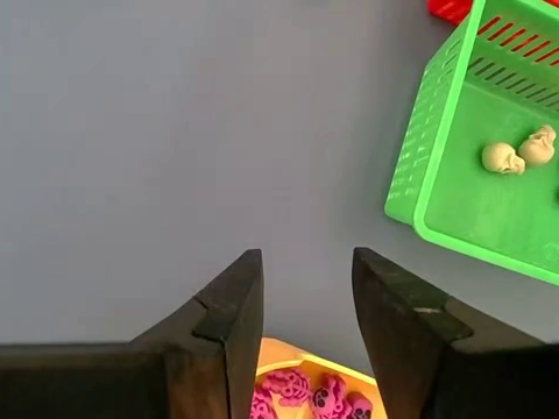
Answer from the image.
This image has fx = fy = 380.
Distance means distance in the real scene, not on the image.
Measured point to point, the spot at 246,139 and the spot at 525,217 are 16.9 cm apart.
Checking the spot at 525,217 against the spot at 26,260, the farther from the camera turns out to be the spot at 525,217.
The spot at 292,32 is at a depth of 19.8 cm.
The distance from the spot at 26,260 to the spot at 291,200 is 12.9 cm.
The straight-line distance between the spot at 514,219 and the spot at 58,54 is 25.7 cm.
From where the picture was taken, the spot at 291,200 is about 19.7 cm away.
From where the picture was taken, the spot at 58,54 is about 17.4 cm away.
